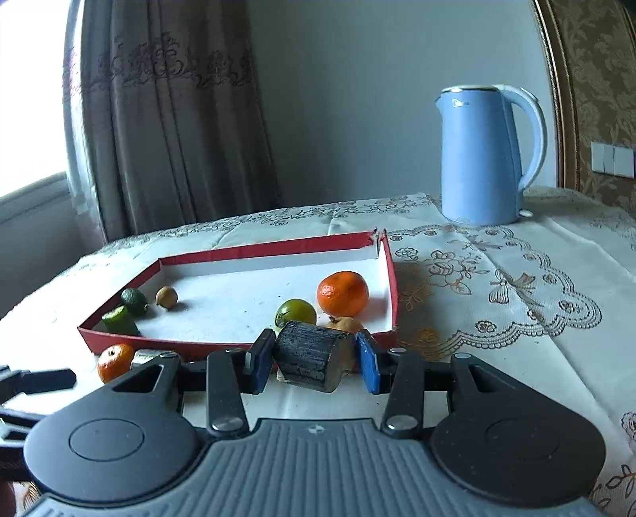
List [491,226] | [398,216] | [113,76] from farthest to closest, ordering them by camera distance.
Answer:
[113,76], [398,216], [491,226]

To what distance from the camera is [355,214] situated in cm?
56.3

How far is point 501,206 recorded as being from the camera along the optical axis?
0.40 metres

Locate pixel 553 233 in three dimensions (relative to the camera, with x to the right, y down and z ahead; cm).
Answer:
(36.2, -4.8, 34.5)

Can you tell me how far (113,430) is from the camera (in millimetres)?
46

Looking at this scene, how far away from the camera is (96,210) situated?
28.87 inches

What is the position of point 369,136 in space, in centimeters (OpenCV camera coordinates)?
(21.5, -51.2, 109.7)

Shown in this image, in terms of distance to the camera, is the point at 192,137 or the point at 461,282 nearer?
the point at 461,282

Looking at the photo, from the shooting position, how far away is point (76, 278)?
1.658ft

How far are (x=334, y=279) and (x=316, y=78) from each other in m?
1.16

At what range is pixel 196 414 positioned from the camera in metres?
0.17

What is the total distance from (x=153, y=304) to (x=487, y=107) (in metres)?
0.55

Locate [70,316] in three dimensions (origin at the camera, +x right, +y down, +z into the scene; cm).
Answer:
(-37.2, 7.9, 33.4)

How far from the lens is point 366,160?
1.15 m

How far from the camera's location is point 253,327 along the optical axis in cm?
26.4

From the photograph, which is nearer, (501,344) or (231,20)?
(501,344)

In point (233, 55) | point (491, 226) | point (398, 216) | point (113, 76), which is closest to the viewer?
point (491, 226)

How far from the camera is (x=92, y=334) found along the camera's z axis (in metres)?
0.23

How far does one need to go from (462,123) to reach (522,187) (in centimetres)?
14.0

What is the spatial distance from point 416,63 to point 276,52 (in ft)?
2.09

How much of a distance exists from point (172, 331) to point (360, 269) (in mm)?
214

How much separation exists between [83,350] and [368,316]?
1.035 ft
